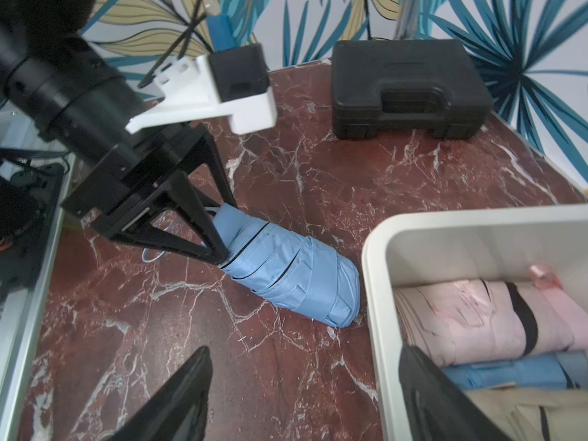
- Where does the storage box at (409, 237) sit laterally compared with the fingertips? Report lengths in mm. No need to be exact. Return JSON. Count right as positive.
- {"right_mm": 69}
- Tell me the along-axis distance from the gripper's tips to the storage box at (409, 237). Report lengths in mm. No need to be exact. Return JSON.
- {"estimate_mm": 84}
